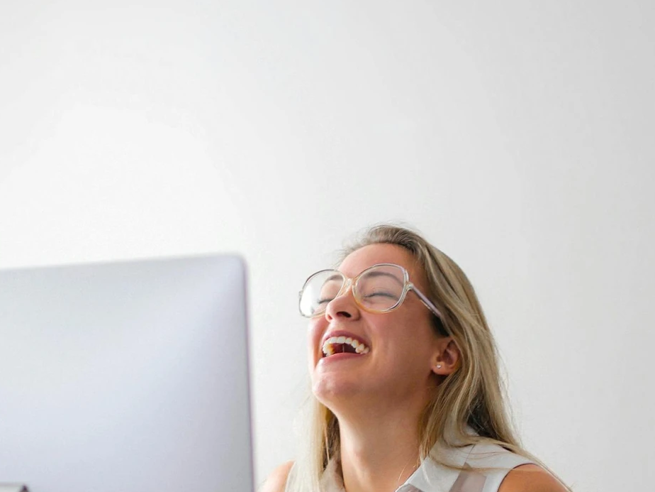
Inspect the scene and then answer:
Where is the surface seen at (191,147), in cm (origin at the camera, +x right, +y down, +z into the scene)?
(-31, -22, 331)

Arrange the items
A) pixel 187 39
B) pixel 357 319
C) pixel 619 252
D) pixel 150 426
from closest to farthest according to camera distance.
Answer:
pixel 150 426 → pixel 357 319 → pixel 619 252 → pixel 187 39

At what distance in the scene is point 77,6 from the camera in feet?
11.6

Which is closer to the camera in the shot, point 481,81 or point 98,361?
point 98,361

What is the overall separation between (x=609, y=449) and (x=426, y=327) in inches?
31.4

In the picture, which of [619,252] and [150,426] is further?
[619,252]

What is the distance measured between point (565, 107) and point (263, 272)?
0.74 m

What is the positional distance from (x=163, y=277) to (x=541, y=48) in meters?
1.74

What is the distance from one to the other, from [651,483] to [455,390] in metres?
0.78

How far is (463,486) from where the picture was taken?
193 cm

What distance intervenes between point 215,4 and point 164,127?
297mm

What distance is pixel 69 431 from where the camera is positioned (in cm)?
129

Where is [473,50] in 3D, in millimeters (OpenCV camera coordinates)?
(286, -383, 2952)

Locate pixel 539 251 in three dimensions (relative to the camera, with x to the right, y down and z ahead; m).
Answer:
(0.40, 0.01, 2.83)

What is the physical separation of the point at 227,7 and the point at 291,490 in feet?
4.93

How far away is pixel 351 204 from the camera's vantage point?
307cm

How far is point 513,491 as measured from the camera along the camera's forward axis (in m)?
1.88

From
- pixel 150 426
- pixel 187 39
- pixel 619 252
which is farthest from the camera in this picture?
pixel 187 39

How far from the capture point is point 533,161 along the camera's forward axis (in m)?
2.86

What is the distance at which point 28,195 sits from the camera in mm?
3553

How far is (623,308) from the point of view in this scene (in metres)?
2.74

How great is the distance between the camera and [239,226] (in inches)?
126
